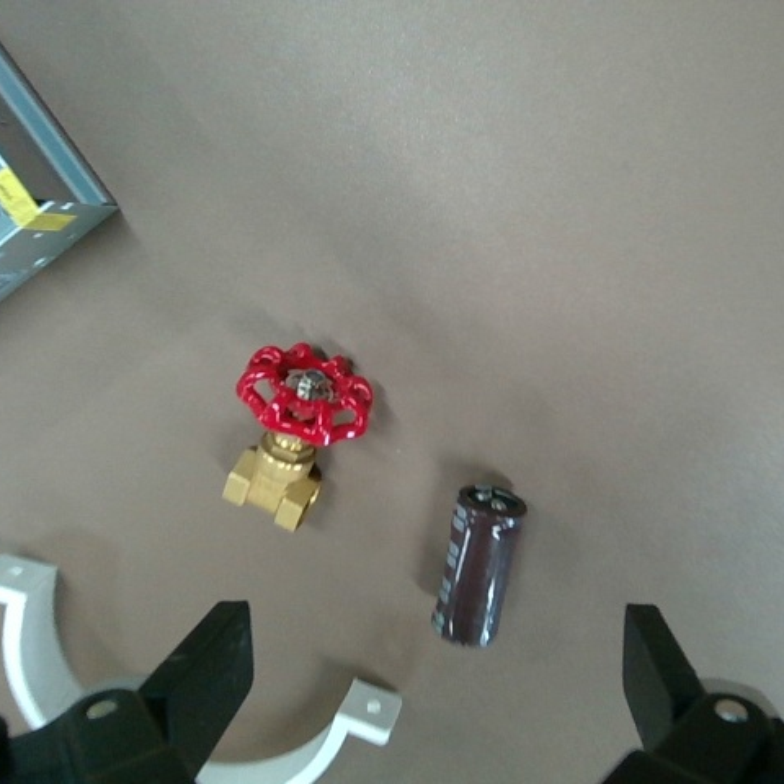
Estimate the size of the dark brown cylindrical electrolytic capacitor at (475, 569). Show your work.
Real size: about 6.7 cm
Opposite edges: (458, 643), (495, 487)
Size in pixels = sqrt((495 - 458)^2 + (643 - 487)^2) = 160 px
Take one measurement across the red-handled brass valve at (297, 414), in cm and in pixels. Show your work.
Real size: about 6.8 cm
Opposite edges: (254, 504), (324, 360)
Size in pixels = sqrt((324 - 254)^2 + (504 - 360)^2) = 160 px
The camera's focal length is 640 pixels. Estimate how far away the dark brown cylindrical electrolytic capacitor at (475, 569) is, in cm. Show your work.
Depth = focal length * real size / size in pixels = 640 * 6.7 / 160 = 26.8 cm
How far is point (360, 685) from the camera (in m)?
0.30
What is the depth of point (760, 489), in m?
0.27
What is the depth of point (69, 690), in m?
0.31
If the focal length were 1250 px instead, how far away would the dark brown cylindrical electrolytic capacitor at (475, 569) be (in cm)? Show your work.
Depth = focal length * real size / size in pixels = 1250 * 6.7 / 160 = 52.3 cm
